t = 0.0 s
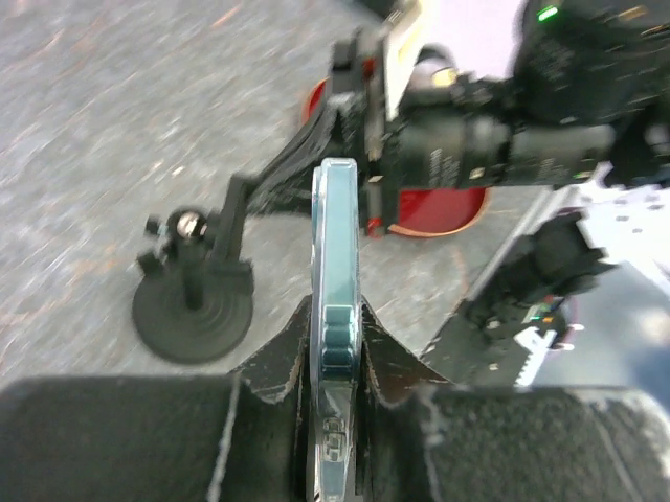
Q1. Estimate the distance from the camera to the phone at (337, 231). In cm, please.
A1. ~10.7cm

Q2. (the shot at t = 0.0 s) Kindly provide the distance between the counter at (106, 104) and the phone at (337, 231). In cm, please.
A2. ~49.6cm

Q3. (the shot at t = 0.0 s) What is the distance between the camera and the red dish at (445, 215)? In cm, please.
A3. ~59.5cm

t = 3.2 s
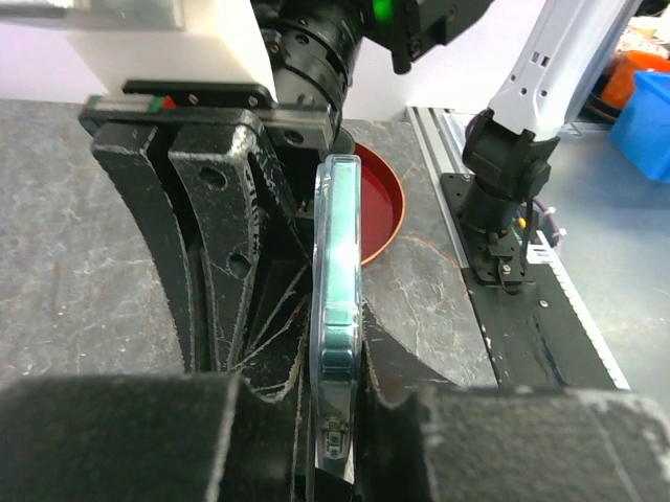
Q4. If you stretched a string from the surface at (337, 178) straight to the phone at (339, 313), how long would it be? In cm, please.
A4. ~4.1cm

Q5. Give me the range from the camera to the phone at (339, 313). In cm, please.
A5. ~9.3cm

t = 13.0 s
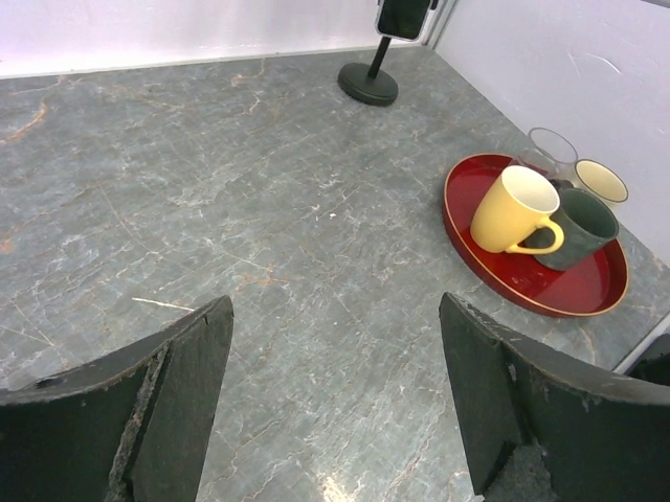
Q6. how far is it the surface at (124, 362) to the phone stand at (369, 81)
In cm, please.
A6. ~72.9cm

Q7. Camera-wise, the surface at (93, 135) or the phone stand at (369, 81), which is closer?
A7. the surface at (93, 135)

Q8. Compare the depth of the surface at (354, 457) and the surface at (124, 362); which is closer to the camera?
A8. the surface at (124, 362)

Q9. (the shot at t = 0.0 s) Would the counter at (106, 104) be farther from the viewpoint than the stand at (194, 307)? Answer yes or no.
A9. yes

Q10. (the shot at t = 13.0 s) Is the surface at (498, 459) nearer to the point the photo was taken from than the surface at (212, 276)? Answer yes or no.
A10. yes

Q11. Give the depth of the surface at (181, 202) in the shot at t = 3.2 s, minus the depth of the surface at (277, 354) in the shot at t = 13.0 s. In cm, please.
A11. -28.0cm

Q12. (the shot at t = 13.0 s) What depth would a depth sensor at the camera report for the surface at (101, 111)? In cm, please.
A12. ~53.4cm

